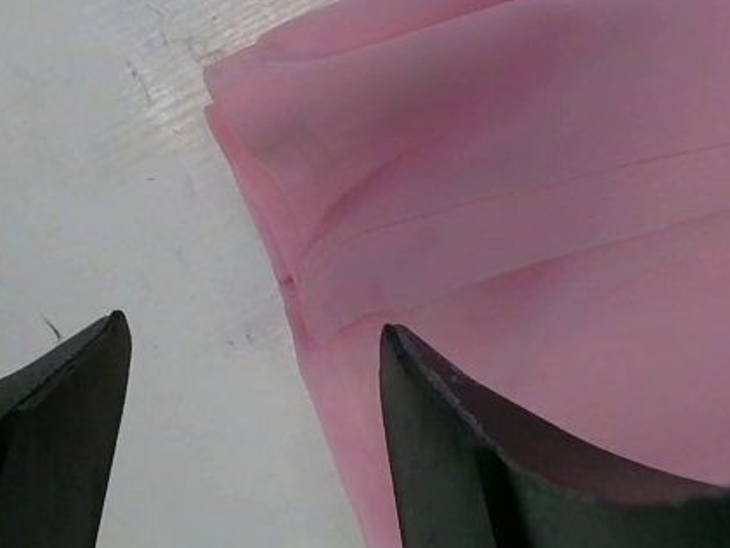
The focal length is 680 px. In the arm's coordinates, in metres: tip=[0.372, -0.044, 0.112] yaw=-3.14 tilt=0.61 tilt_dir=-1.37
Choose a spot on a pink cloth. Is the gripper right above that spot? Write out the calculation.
Pink cloth: at (547, 151)
Spot straight below the gripper: (304, 226)
Gap right in the picture ≈ 0.080 m
Gap up in the picture ≈ 0.030 m
Picture right, in the arm's axes = (cos(yaw), sin(yaw)) = (cos(-3.14), sin(-3.14)) = (-1.000, -0.002)
Picture up, in the arm's axes = (-sin(yaw), cos(yaw)) = (0.002, -1.000)
Move = gap right × picture right + gap up × picture up = 0.080 × (-1.000, -0.002) + 0.030 × (0.002, -1.000) = (-0.080, -0.030) m
Goal = tip + move = (0.372, -0.044) + (-0.080, -0.030) = (0.292, -0.074) m
Distance to move = √((-0.080)² + (-0.030)²) = 0.085 m
Lined up (within 0.02 m)? 0.085 ≥ 0.02, so no
